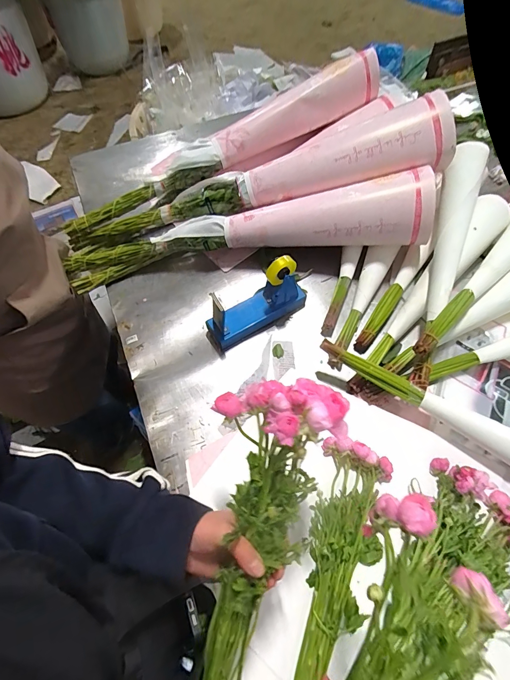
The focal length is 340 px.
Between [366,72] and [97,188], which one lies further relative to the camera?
[97,188]

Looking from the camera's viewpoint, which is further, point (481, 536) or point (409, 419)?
point (409, 419)

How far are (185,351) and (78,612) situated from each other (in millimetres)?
481

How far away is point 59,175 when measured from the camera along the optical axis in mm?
2177

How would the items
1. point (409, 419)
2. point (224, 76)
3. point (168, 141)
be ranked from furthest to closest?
point (224, 76) → point (168, 141) → point (409, 419)

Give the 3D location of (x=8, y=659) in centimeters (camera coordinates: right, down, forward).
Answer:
(-12.7, 16.5, 17.5)

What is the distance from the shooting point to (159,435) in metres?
0.602

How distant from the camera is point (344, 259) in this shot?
727mm

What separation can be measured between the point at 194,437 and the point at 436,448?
0.404 metres

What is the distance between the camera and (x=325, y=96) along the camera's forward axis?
29.85 inches

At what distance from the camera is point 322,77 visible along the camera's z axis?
757 millimetres

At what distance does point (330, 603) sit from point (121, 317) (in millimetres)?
620

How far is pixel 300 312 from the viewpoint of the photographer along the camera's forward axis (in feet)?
2.353

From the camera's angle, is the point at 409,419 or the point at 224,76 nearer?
the point at 409,419

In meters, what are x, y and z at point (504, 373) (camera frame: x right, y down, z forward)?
(0.462, 0.063, 0.628)

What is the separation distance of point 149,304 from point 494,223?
2.500 feet

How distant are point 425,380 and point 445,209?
1.178 ft

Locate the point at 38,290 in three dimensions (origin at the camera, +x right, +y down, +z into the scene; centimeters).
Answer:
(-41.4, -9.4, 64.6)

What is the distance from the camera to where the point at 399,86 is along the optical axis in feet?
3.825

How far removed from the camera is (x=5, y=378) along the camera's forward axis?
70.4 cm

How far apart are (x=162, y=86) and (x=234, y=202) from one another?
1234mm

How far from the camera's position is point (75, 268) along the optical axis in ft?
2.455

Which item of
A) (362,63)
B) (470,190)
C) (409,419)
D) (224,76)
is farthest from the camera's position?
(224,76)
